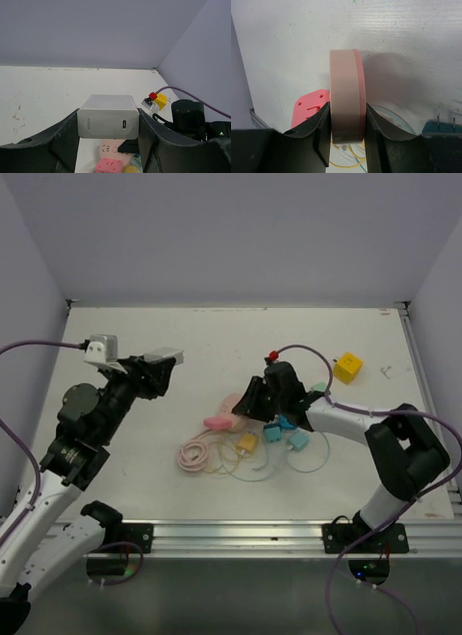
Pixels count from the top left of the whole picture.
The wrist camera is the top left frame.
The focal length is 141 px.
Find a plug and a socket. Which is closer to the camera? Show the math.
Plug: at (108, 117), depth ~ 12.0 cm
Socket: at (109, 149), depth ~ 40.8 cm
Depths: 12.0 < 40.8
Closer: plug
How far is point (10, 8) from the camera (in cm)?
43.8
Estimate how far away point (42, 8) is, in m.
0.471
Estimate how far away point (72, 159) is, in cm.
10.6
